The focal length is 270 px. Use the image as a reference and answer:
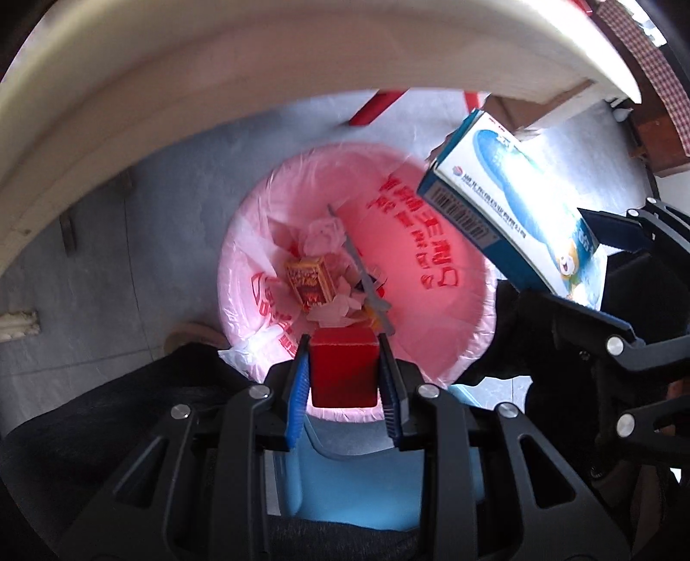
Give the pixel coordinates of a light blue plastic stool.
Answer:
(358, 488)

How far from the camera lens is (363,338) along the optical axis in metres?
0.109

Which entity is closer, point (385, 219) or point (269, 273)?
point (269, 273)

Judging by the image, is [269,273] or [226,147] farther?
[226,147]

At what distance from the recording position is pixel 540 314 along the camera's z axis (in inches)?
3.45

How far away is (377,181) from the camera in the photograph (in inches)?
10.39

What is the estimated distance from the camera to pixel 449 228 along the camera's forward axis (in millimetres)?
270

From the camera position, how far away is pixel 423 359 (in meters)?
0.268

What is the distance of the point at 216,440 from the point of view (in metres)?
0.063

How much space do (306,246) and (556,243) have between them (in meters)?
0.306

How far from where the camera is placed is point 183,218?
1.471ft

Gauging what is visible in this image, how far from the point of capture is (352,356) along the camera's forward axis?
104 mm

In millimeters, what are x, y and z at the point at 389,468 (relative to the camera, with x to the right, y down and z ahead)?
(55, 238, 265)

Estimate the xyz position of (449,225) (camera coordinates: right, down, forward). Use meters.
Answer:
(0.111, -0.056, 0.267)

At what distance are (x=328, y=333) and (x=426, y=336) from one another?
21.7 cm

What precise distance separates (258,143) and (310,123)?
11.7cm

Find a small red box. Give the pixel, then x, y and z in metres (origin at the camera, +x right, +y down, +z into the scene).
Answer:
(344, 371), at (0.000, 0.039, 0.105)

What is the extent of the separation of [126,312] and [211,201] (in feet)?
1.014

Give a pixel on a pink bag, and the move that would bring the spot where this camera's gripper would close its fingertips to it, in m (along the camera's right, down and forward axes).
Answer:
[436,276], offset (0.111, -0.036, 0.183)

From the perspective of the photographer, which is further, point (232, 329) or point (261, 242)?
point (261, 242)
